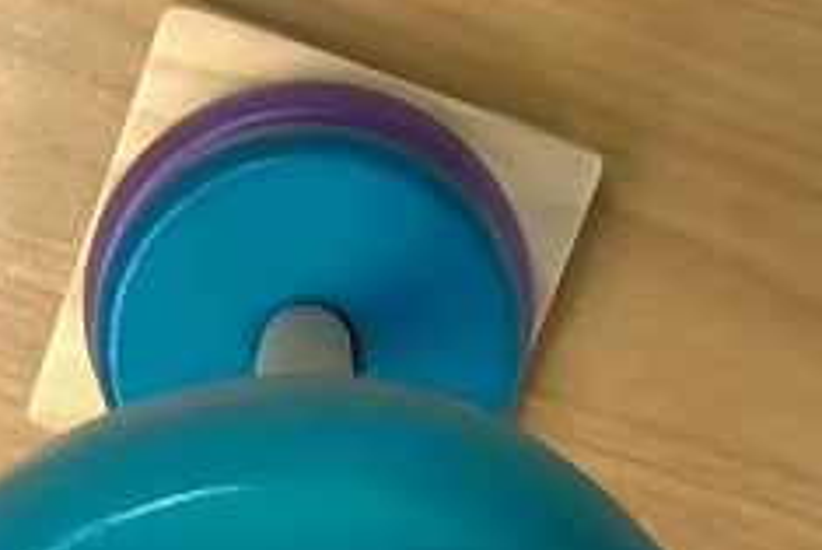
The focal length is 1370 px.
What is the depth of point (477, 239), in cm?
21.0
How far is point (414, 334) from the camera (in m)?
0.211
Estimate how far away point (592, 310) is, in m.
0.269
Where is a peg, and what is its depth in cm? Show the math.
Pixel: (302, 345)
Edge pixels: (260, 339), (351, 339)
Apparent size = 351 − 260 = 91 px
True size ≈ 1.3 cm
Distance = focal length × true size ÷ apparent size = 1370 × 1.3 ÷ 91 = 19.6 cm
